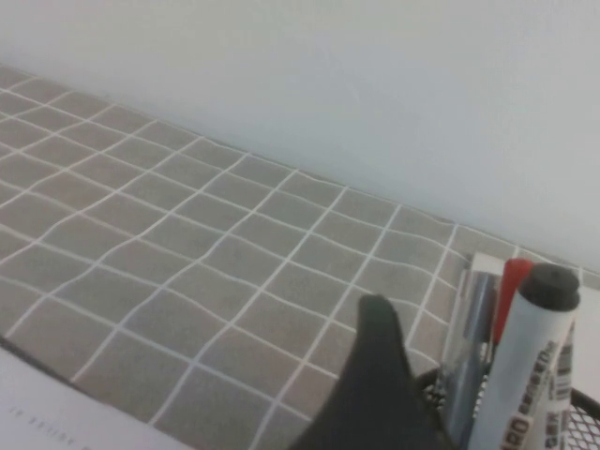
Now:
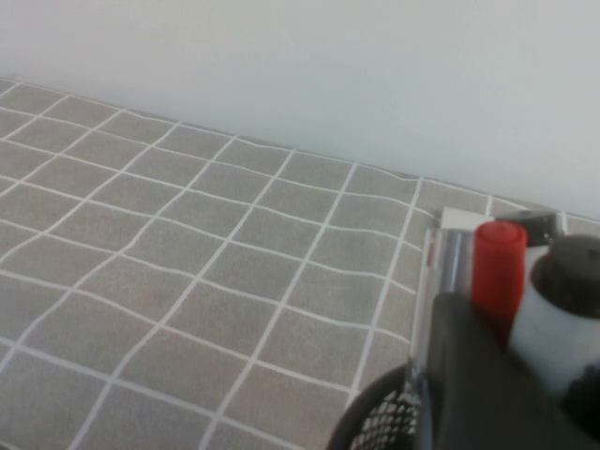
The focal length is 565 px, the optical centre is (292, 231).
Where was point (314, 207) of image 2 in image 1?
[361, 239]
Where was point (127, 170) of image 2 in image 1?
[204, 190]
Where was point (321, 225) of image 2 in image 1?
[366, 256]
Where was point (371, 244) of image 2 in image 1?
[409, 277]
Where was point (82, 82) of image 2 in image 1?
[168, 108]
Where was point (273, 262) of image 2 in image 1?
[324, 283]
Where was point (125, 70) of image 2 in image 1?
[207, 103]
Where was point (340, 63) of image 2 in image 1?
[396, 117]
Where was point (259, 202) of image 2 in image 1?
[314, 230]
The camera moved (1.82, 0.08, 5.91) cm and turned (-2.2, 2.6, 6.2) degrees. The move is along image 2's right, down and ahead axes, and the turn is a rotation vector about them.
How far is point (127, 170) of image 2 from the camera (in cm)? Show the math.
Same point in image 1: (204, 190)
Lens distortion: small
Without the rotation = (204, 190) rotated by (2.2, -2.6, -6.2) degrees = (172, 179)
Disparity in x = 172 − 127 = 45 px
Pixels from centre = 172 − 292 = -120 px
Depth = (focal length × move right − pixels from centre × move ahead) / disparity = (565 × 1.82 − (-120) × 5.91) / 45 = (1028.3 − (-709.2)) / 45 = 1737.5 / 45 = 38.6 cm
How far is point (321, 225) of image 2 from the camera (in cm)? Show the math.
Same point in image 1: (366, 256)
Lens distortion: small
Without the rotation = (366, 256) rotated by (2.2, -2.6, -6.2) degrees = (341, 228)
Disparity in x = 341 − 321 = 20 px
Pixels from centre = 341 − 292 = 49 px
Depth = (focal length × move right − pixels from centre × move ahead) / disparity = (565 × 1.82 − 49 × 5.91) / 20 = (1028.3 − 289.59) / 20 = 738.71 / 20 = 36.9 cm
